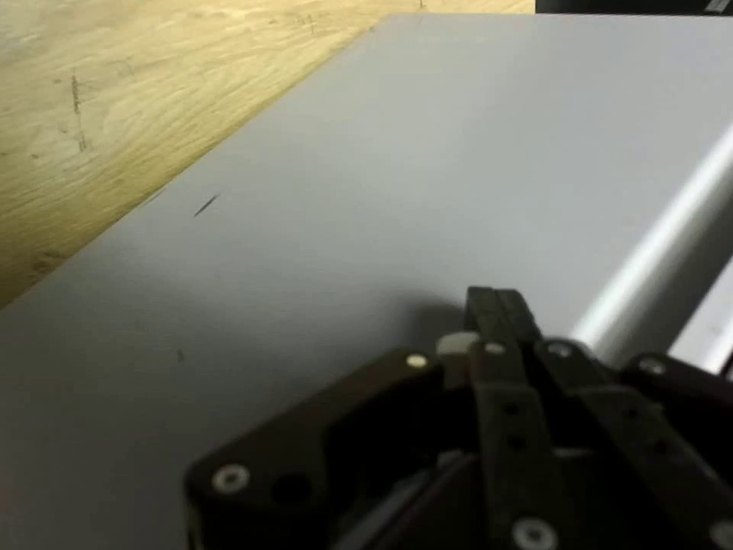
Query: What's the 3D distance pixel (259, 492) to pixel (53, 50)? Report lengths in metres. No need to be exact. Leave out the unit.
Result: 0.33
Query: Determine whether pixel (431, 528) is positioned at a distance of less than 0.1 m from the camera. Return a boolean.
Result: true
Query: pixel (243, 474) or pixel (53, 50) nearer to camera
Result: pixel (243, 474)
